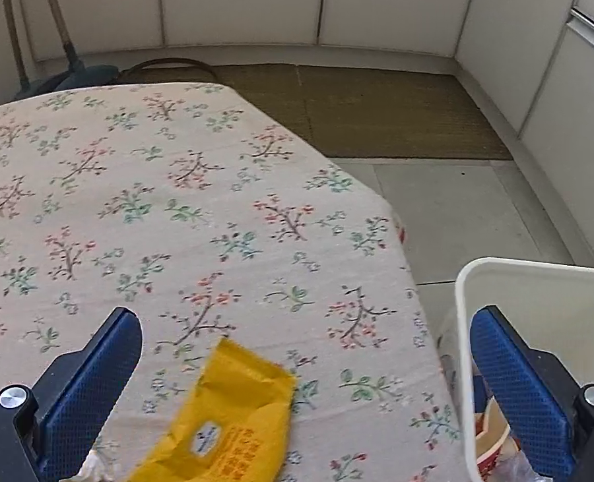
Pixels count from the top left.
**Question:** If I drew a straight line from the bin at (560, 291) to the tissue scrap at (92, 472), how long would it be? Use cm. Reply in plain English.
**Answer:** About 43.6 cm.

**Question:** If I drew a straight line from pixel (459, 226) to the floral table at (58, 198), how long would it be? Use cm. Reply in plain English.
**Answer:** About 66.7 cm.

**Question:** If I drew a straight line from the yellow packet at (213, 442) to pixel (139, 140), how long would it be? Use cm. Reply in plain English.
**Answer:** About 32.0 cm.

